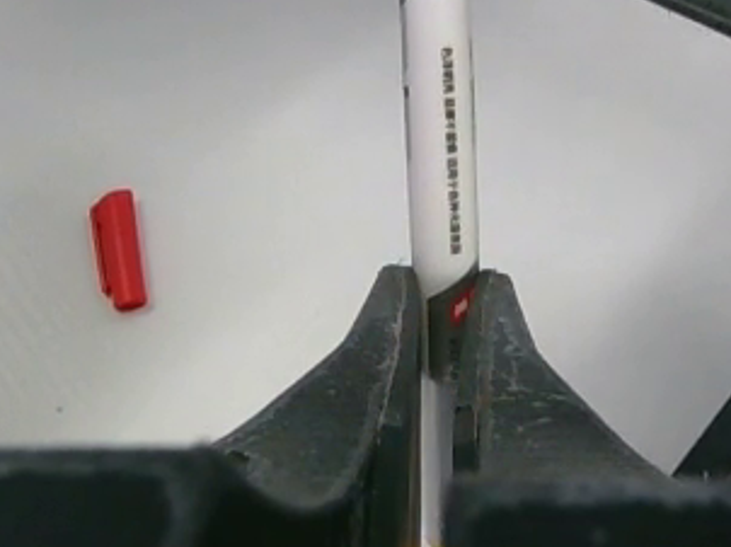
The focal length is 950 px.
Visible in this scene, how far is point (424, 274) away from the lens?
13.7 centimetres

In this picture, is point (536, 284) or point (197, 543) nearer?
point (197, 543)

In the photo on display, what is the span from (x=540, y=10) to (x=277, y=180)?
196 millimetres

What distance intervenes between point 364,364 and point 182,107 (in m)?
0.29

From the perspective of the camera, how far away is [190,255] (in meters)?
0.36

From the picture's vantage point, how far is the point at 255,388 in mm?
349

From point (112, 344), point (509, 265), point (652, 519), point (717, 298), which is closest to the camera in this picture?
point (652, 519)

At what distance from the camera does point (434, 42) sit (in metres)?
0.12

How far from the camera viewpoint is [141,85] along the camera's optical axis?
0.37 m

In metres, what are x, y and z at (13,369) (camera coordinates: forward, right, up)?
(0.317, -0.109, -0.029)

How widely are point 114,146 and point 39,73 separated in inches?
1.46

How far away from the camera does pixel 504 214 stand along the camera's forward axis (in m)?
0.43

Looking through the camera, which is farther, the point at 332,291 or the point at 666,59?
the point at 666,59

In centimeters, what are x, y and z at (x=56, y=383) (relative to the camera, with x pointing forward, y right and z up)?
(32.1, -9.7, -3.4)

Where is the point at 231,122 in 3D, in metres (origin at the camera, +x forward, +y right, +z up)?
(0.382, -0.052, 0.061)

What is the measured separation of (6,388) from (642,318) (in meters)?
0.28

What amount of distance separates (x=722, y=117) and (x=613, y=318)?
173mm

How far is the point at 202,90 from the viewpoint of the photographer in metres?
0.38

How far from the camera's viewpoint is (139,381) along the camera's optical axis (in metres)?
0.33

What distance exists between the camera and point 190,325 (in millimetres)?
347

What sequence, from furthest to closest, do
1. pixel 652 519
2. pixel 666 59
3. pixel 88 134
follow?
pixel 666 59
pixel 88 134
pixel 652 519

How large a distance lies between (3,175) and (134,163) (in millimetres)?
44

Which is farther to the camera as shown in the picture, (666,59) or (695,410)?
(666,59)
